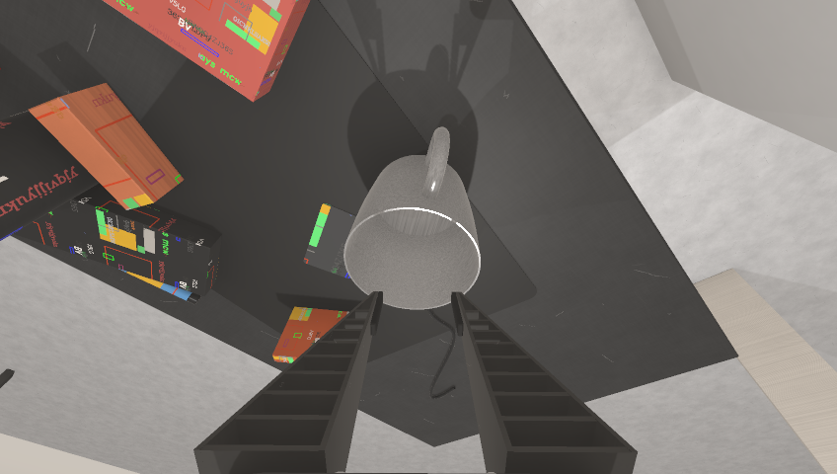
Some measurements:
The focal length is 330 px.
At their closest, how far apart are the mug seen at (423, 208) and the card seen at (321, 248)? around 12 millimetres
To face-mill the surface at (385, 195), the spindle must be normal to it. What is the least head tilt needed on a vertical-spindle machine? around 88°
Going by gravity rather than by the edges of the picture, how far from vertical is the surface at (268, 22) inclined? around 90°
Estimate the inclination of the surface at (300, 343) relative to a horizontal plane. around 90°
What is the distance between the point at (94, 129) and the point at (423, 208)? around 250 millimetres
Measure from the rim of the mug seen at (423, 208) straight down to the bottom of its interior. around 86 millimetres
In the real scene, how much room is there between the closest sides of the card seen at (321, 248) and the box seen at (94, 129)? around 123 millimetres
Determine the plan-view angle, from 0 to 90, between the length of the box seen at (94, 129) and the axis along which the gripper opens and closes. around 73°
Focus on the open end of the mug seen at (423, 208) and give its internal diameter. around 93 millimetres
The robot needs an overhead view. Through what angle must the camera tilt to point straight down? around 38°
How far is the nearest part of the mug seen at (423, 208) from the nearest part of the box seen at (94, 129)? around 172 millimetres
